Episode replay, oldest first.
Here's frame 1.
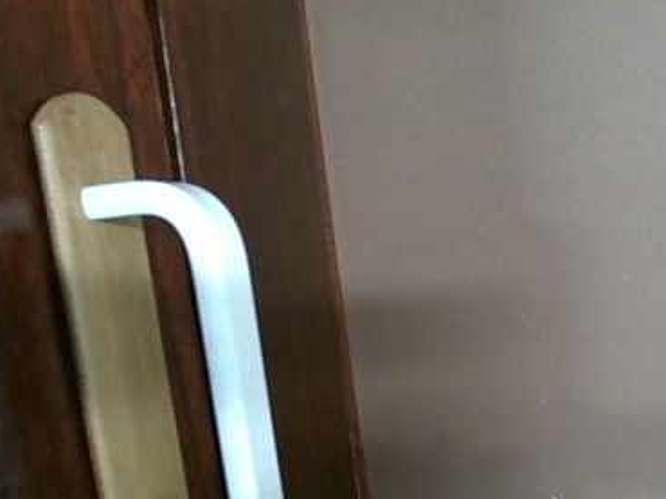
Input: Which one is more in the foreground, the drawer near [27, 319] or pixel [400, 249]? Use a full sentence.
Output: Of pixel [400, 249] and the drawer near [27, 319], the one nearer the lens is the drawer near [27, 319].
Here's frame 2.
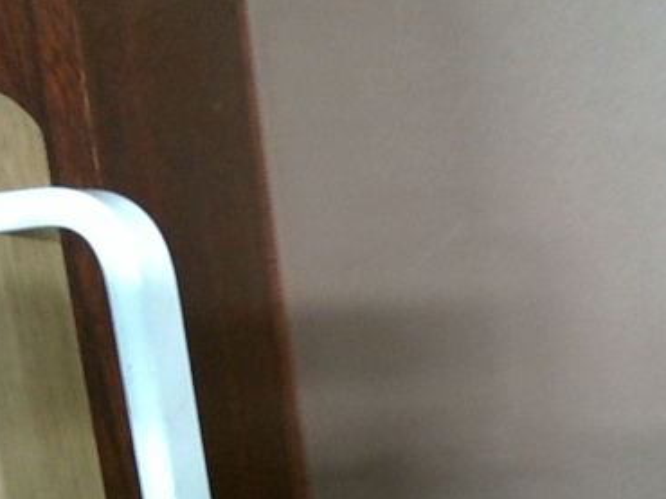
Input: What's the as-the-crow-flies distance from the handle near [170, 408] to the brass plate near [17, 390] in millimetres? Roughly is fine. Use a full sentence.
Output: The 3D distance between the handle near [170, 408] and the brass plate near [17, 390] comes to 36 mm.
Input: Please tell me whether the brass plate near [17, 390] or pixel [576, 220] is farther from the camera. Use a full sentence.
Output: Of the pair the brass plate near [17, 390] and pixel [576, 220], the one farther out is pixel [576, 220].
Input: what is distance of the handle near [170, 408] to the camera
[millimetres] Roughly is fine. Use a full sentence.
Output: The handle near [170, 408] appears at a camera distance of 137 mm.
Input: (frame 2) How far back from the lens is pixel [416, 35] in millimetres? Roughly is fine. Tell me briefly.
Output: The range from the camera to pixel [416, 35] is 265 mm.
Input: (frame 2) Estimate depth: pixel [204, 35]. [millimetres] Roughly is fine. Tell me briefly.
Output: The depth of pixel [204, 35] is 258 mm.
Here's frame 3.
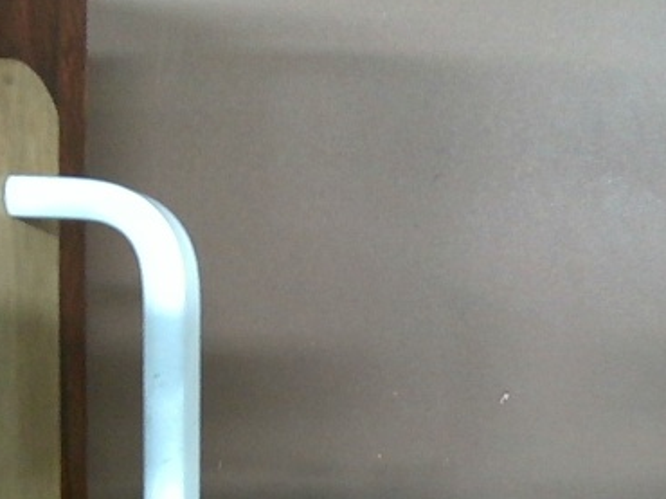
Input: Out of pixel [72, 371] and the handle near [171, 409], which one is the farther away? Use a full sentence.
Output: In terms of distance to the camera, between pixel [72, 371] and the handle near [171, 409] the larger belongs to pixel [72, 371].
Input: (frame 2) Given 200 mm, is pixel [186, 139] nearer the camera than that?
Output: no
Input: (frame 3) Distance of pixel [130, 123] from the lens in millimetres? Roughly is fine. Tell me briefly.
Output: The distance from the camera to pixel [130, 123] is 288 mm.
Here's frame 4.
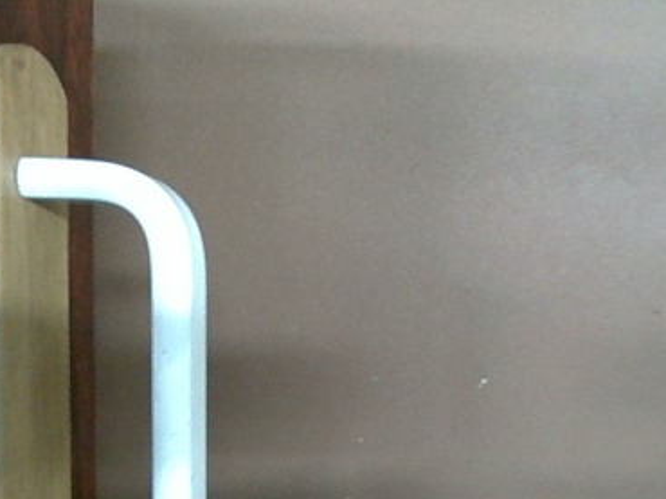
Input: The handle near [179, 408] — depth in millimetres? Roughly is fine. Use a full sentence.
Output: Looking through the camera, the handle near [179, 408] is about 131 mm away.
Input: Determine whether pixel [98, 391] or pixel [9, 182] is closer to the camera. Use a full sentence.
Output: Of pixel [98, 391] and pixel [9, 182], the shallower in depth is pixel [9, 182].
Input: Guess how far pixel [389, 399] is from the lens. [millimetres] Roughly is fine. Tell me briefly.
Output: The distance from the camera to pixel [389, 399] is 278 mm.
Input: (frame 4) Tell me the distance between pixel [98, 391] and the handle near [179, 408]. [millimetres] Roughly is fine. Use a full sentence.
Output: Measured in 3D, the distance from pixel [98, 391] to the handle near [179, 408] is 175 mm.
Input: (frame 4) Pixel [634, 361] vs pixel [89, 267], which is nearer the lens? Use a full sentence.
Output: Measured from the camera, the closer of pixel [634, 361] and pixel [89, 267] is pixel [89, 267].
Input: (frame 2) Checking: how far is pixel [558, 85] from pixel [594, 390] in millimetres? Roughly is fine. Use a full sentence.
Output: The direct distance between pixel [558, 85] and pixel [594, 390] works out to 113 mm.
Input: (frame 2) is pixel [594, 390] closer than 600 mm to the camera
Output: yes
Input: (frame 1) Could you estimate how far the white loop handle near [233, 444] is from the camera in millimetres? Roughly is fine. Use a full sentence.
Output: The camera sees the white loop handle near [233, 444] at a depth of 159 mm.
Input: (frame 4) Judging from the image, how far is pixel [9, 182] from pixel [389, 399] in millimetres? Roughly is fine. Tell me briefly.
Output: The distance from pixel [9, 182] to pixel [389, 399] is 177 mm.
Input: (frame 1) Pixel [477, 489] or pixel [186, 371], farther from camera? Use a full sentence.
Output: Ranking pixel [477, 489] and pixel [186, 371] by depth, the farther comes out as pixel [477, 489].
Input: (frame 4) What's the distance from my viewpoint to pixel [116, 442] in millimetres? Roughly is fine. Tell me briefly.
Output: From the lens, pixel [116, 442] is about 289 mm away.
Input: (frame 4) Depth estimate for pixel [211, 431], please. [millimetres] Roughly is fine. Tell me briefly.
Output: The z-distance from the camera to pixel [211, 431] is 286 mm.
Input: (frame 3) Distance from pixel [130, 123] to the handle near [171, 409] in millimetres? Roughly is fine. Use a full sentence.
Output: Going straight from the handle near [171, 409] to pixel [130, 123] covers 183 mm.
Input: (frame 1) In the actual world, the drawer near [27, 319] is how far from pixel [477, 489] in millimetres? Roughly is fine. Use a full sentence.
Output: distance from the drawer near [27, 319] to pixel [477, 489] is roughly 208 mm
